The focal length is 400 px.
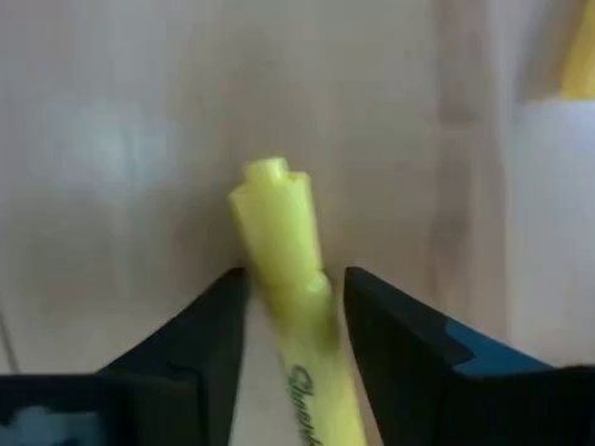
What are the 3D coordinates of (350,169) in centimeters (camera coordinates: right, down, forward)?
(1.3, -1.4, 10.5)

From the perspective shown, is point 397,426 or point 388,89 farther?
point 388,89

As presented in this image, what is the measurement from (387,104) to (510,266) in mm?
60

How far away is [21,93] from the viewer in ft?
0.28

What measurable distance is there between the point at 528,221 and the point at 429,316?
0.06 metres

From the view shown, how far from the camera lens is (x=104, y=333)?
0.10m

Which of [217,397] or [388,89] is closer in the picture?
[217,397]

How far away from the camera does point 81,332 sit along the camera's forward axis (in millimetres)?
100

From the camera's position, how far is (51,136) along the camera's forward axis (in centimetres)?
8.8

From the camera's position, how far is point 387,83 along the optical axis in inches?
4.01

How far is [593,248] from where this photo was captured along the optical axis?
0.413 ft

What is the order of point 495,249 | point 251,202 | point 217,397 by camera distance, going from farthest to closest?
point 495,249 → point 251,202 → point 217,397

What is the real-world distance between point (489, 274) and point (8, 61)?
0.13 m

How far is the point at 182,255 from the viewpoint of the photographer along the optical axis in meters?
0.10

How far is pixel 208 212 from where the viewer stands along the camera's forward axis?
10.0cm

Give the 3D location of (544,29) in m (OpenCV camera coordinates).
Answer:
(0.063, -0.049, 0.107)

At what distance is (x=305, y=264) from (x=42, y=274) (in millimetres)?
65

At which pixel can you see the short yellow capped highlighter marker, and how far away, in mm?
[284,265], 92 mm
